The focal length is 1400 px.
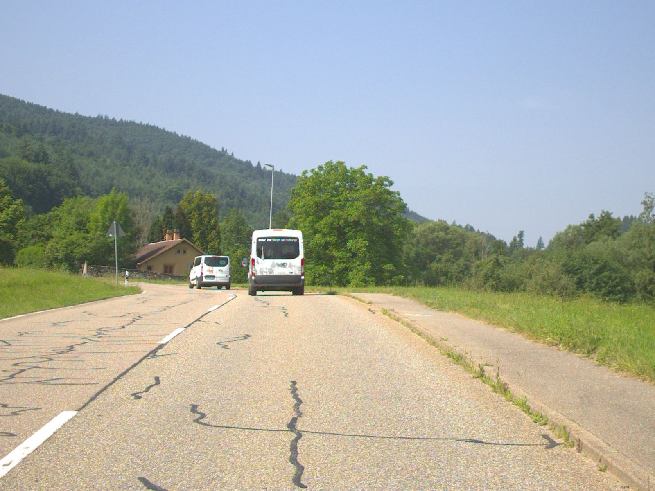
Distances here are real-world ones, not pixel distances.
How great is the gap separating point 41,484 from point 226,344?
11.3 meters

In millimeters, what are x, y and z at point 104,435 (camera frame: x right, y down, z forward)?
(-1635, 1383, 10250)

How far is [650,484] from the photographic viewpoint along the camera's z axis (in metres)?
8.09

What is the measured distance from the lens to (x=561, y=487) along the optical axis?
8455 millimetres

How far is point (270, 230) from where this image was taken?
51.1m

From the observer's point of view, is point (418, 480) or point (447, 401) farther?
point (447, 401)

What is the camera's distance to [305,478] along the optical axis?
8661 mm

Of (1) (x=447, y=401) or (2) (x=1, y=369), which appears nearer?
(1) (x=447, y=401)

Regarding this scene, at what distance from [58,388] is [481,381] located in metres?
4.23

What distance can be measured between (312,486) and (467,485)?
936 mm

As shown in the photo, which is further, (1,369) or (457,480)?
(1,369)

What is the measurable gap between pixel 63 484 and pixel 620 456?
348 cm

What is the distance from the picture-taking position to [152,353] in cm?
1761

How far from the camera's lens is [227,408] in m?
12.0

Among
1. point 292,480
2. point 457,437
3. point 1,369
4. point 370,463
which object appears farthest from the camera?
point 1,369

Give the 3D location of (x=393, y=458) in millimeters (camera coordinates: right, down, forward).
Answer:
(442, 1416, 9423)

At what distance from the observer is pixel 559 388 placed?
13.0 m

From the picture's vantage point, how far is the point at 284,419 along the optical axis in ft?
37.2

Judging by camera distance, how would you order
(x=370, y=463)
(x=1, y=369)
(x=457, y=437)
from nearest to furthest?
(x=370, y=463), (x=457, y=437), (x=1, y=369)

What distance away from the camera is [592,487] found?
8.41 metres

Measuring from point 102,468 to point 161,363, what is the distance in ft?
24.3

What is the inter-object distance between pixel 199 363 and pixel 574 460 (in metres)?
7.51

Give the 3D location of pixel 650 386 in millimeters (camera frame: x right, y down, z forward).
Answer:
(3082, 1337, 13437)
